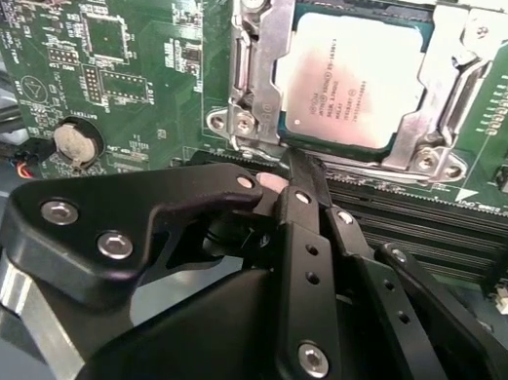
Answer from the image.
the cpu at (356, 81) width estimate: 2 in.
closest to lens, the round coin battery at (76, 140) or the cpu at (356, 81): The cpu.
